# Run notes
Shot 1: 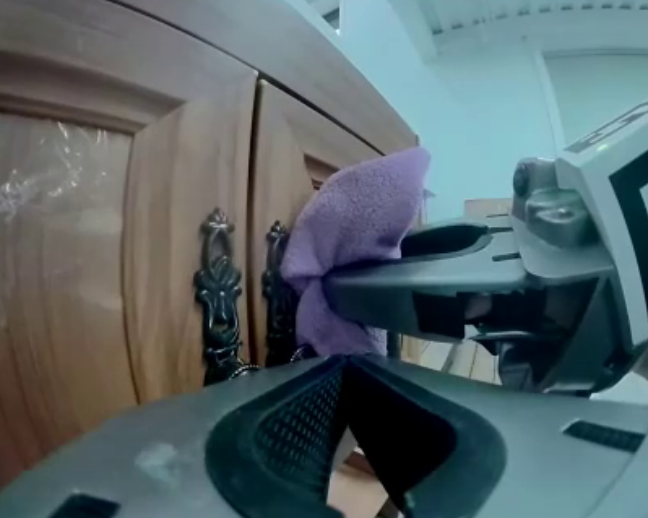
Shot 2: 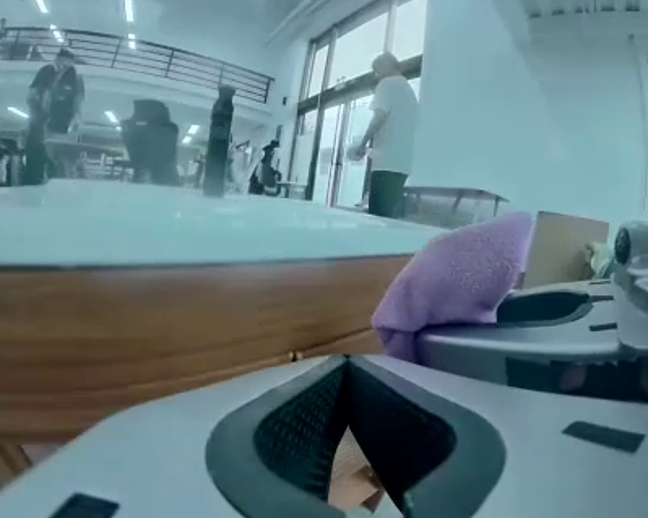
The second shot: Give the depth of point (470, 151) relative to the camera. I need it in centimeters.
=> ~199.1 cm.
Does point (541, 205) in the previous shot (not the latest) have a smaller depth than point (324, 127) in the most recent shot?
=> Yep.
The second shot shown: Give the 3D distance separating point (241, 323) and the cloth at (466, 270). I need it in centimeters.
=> ~14.4 cm.
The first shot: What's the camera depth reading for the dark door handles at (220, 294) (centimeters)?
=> ~10.0 cm.
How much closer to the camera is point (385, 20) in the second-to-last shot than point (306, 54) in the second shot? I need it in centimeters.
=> 228.2 cm.
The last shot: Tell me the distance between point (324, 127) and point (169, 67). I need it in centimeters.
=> ~357.0 cm.
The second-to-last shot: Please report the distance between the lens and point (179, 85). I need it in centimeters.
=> ~8.0 cm.
